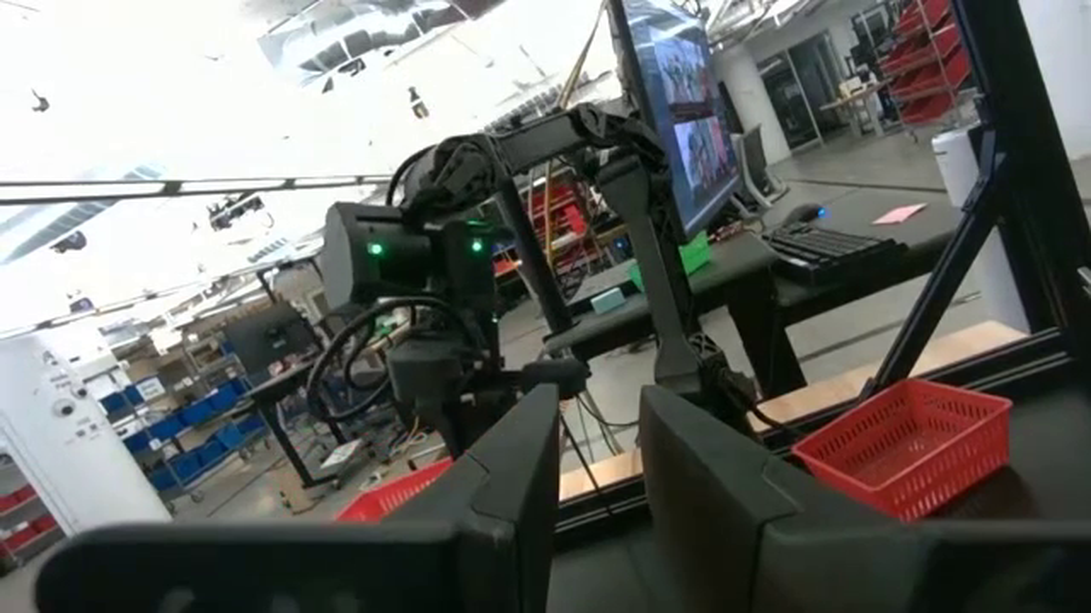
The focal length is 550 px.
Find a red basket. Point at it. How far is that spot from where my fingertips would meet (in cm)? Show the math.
Where the fingertips would meet: at (601, 407), depth ≈ 11.0 cm
Red basket: at (877, 450), depth ≈ 55.1 cm
Ahead = object depth − fingertip depth = 55.1 − 11.0 = 44.1 cm
Right of the fingertips ≈ 31.9 cm
Down from the fingertips ≈ 12.1 cm
Total distance = √(ahead² + right² + down²) = √(44.1² + 31.9² + 12.1²) = 55.8 cm
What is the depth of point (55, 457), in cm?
433.3
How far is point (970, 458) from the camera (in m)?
0.462
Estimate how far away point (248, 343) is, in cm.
382.3
